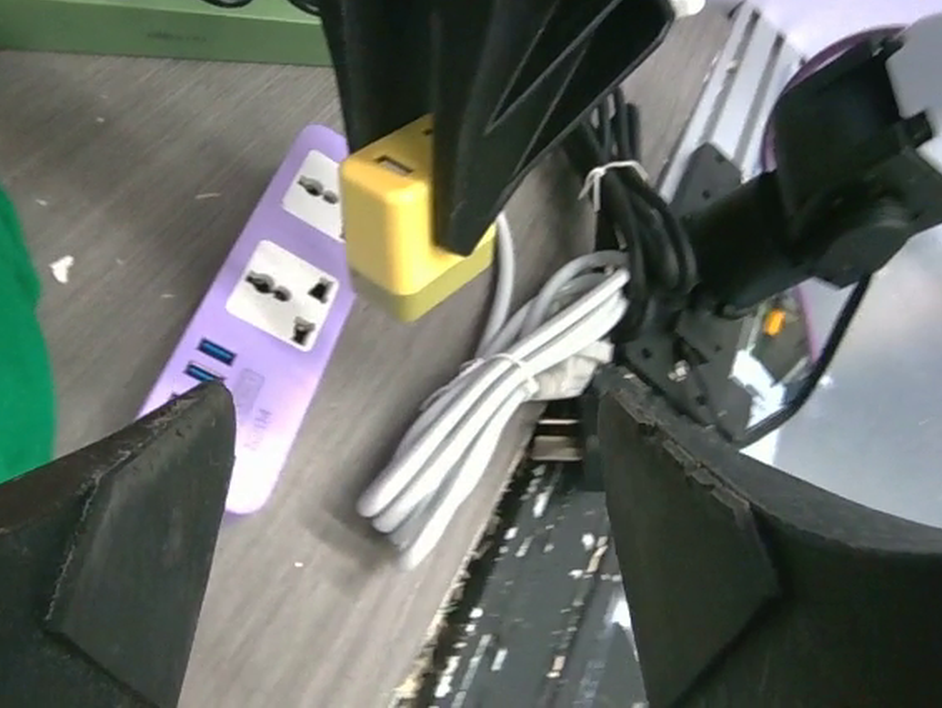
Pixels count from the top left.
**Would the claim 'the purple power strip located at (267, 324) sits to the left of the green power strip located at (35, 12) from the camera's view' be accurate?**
no

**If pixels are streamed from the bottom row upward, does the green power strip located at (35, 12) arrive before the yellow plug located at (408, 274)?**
no

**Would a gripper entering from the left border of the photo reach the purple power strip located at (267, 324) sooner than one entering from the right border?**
yes

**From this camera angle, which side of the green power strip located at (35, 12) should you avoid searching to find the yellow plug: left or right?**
left

